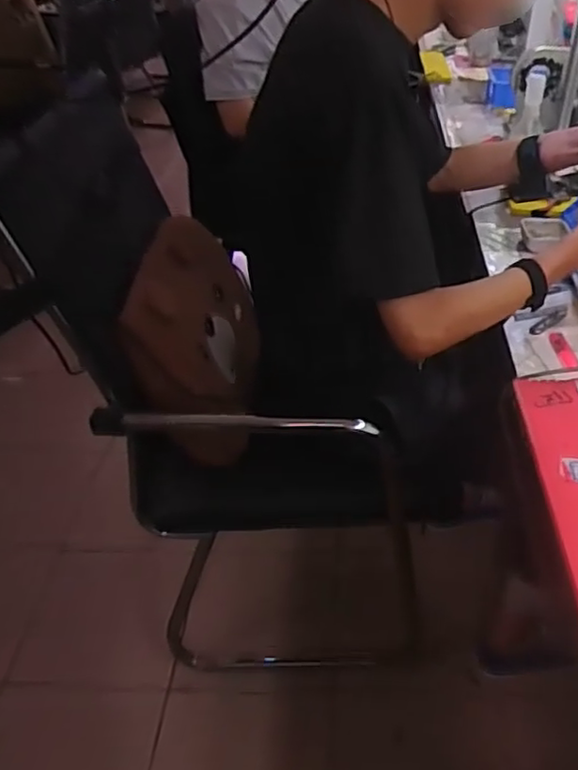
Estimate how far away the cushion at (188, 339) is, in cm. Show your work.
Endpoints: (148, 246), (242, 454)
Physical size ≈ 34.4 cm
Apparent size = √((242 − 148)² + (454 − 246)²) = 228 px
Focal length ≈ 650 px
Distance = focal length × physical size ÷ apparent size = 650 × 34.4 ÷ 228 = 98.1 cm
